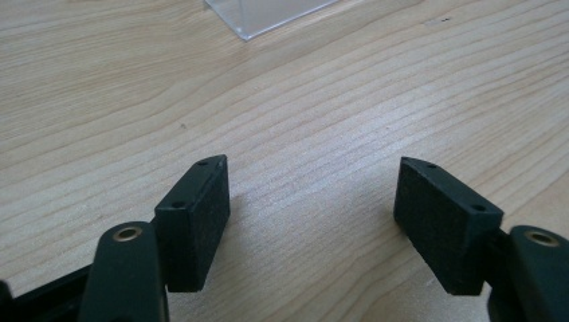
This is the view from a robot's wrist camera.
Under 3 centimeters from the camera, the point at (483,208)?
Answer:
no
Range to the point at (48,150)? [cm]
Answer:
15.5 centimeters
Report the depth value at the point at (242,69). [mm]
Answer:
199 millimeters
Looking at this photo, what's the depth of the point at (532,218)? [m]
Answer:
0.146 meters
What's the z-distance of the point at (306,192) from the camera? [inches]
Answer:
6.0 inches
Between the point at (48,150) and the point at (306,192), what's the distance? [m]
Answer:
0.139 meters
